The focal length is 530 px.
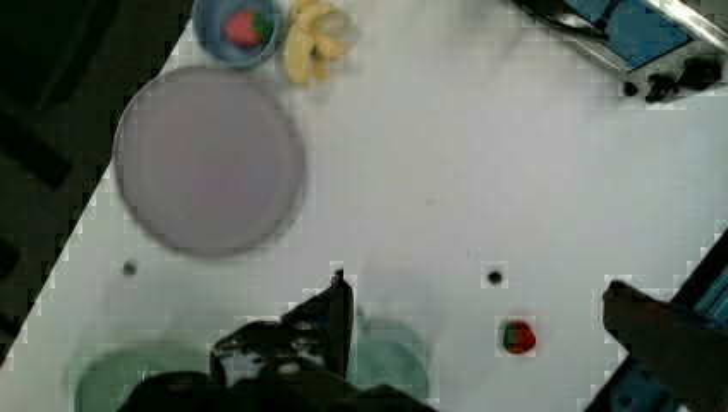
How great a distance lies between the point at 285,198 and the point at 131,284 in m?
0.203

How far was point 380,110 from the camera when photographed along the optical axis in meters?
0.643

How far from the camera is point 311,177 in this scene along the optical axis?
0.624m

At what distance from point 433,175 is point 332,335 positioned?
0.536 metres

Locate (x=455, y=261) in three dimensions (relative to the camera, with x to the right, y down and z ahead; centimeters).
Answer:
(10.1, 7.4, 63.9)

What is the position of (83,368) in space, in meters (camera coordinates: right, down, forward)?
(-0.324, 0.189, 0.599)

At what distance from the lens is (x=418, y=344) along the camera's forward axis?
0.619 m

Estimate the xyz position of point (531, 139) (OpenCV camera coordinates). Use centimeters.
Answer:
(19.6, -7.4, 65.3)

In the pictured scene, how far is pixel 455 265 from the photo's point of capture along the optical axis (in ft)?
2.094

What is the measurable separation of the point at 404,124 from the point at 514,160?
0.466 ft

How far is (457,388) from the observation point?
61.7cm

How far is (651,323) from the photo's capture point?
14.3 centimetres

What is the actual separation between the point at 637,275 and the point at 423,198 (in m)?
0.273

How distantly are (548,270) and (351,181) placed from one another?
26.1cm

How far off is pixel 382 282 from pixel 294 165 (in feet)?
0.564

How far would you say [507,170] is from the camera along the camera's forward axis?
65.0 cm

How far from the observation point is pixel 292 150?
620 mm

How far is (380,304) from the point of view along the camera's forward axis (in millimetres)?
623
